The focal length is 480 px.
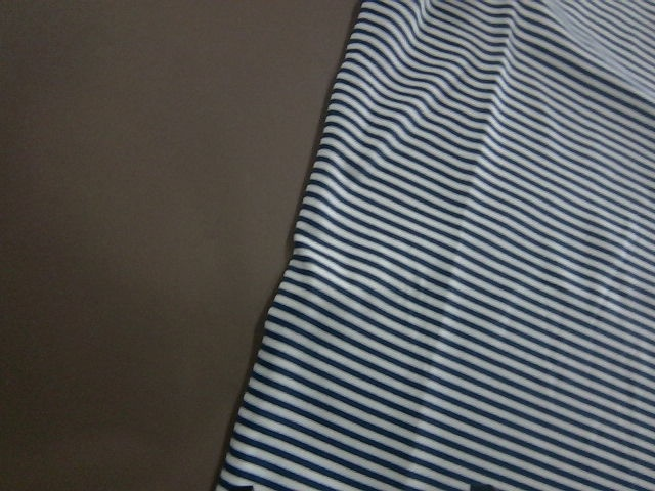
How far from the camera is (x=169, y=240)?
0.711 feet

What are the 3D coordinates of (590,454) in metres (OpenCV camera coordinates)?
(0.144, 0.114, 0.261)

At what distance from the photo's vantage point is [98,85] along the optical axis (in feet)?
0.714

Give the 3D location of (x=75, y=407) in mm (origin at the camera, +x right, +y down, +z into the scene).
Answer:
(-106, 67, 199)

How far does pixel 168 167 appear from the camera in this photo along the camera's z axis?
0.220 metres

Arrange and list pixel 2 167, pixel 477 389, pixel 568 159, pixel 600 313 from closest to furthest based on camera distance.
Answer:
pixel 2 167
pixel 477 389
pixel 600 313
pixel 568 159

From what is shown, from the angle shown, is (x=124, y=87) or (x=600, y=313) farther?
(x=600, y=313)

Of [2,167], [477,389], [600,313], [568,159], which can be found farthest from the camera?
[568,159]

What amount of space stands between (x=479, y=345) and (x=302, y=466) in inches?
4.38

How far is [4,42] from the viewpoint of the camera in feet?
0.694

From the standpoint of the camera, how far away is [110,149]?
215 mm

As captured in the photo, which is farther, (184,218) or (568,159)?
(568,159)

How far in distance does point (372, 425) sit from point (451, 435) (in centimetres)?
4.3

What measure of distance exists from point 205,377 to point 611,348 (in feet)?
0.760

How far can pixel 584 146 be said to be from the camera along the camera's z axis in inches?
12.42

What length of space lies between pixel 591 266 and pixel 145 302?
0.255 metres

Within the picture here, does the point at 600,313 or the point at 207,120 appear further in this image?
the point at 600,313

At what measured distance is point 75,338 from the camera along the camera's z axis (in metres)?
0.203

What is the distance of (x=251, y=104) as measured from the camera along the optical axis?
0.767 ft

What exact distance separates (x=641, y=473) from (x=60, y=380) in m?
0.305

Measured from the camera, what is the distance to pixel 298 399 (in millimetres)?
223

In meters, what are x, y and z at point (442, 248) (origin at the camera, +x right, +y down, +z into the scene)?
(0.064, 0.000, 0.267)

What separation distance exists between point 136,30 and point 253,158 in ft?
0.266
